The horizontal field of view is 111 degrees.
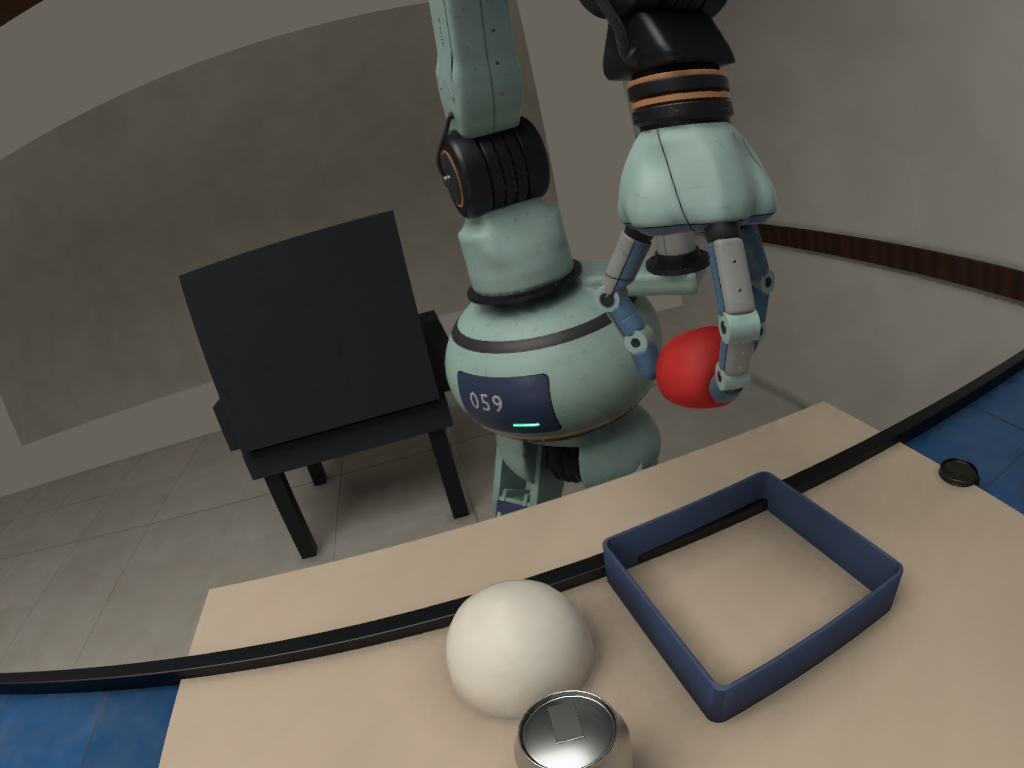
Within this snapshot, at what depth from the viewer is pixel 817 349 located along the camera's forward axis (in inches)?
75.88

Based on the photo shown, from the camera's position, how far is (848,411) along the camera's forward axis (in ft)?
5.97

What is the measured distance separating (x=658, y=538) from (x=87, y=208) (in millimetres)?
5648

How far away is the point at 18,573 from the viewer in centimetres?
186.6

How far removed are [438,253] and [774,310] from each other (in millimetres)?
3341

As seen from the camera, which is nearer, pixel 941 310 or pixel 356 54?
pixel 941 310

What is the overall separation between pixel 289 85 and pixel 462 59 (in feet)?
14.98

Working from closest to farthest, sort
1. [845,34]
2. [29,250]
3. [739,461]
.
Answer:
[739,461] → [845,34] → [29,250]

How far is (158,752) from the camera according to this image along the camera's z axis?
0.30 m

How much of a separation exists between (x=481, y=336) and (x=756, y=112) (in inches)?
72.87

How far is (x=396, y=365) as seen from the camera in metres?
1.59

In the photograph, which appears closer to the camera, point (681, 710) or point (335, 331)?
point (681, 710)

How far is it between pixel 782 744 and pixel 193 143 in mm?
5326

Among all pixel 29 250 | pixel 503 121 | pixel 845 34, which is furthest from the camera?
pixel 29 250

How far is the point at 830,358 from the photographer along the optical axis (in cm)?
186.1

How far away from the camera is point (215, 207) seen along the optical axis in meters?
4.13

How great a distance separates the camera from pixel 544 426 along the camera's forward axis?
2.263 feet

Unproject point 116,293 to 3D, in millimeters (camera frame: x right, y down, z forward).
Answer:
(-3830, -876, 4091)

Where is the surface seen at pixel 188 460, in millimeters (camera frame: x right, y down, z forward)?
(-2039, 482, 2892)

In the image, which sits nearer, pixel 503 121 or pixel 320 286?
pixel 503 121

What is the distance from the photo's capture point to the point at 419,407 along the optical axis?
169.3cm

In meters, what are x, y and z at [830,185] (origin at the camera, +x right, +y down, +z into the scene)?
(1.151, -0.717, 1.584)

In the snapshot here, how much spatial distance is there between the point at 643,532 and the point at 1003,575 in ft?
1.10
